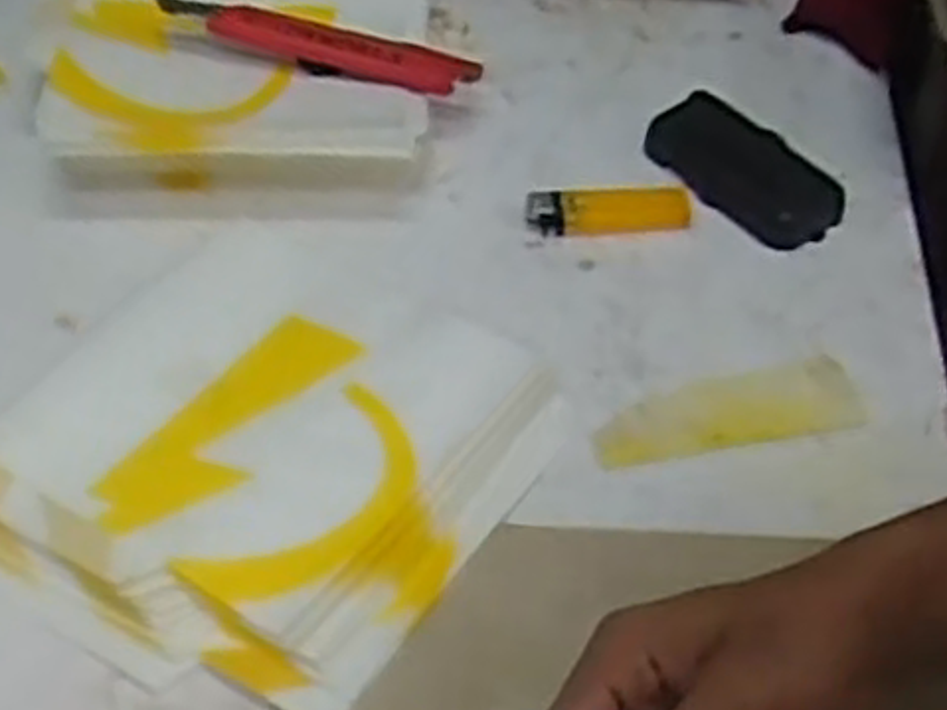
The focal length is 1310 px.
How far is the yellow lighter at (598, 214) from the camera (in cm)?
65.8
